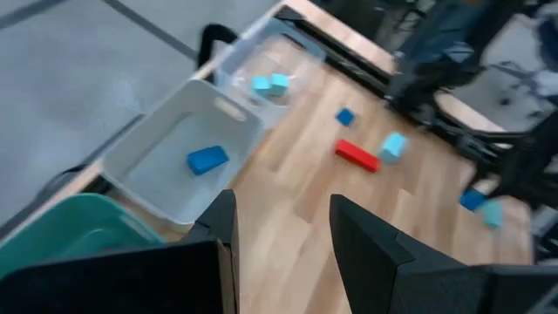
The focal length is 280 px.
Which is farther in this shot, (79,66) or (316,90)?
(79,66)

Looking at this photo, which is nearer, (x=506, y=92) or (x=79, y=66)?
(x=79, y=66)

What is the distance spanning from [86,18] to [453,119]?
72.72 inches

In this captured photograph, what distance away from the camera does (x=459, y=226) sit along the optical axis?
553mm

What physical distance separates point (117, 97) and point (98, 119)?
15.3 centimetres

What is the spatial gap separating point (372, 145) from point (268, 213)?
27.6 cm

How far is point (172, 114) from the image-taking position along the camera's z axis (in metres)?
0.429

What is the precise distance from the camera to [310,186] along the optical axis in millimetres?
489

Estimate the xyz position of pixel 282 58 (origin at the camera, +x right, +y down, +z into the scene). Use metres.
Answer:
(0.005, -0.219, 0.614)

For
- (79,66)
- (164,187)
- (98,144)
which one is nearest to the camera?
(164,187)

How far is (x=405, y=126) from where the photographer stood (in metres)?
0.645

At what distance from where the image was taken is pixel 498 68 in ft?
8.613

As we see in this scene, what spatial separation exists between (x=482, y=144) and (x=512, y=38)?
289.4cm

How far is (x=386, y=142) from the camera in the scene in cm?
56.9

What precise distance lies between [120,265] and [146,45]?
182.0 cm

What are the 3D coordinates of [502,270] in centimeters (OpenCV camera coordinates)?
(3.0, 1.5, 3.8)

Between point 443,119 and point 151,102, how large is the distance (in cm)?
128.6

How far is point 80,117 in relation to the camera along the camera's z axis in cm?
126.3

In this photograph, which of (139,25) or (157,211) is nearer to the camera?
(157,211)

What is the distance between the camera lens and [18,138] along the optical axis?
1.143 metres

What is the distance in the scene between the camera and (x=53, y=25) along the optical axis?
1450 mm

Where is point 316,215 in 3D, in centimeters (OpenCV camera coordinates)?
(6.0, 9.1, 46.6)

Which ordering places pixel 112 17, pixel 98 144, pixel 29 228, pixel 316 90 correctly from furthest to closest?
pixel 112 17
pixel 98 144
pixel 316 90
pixel 29 228
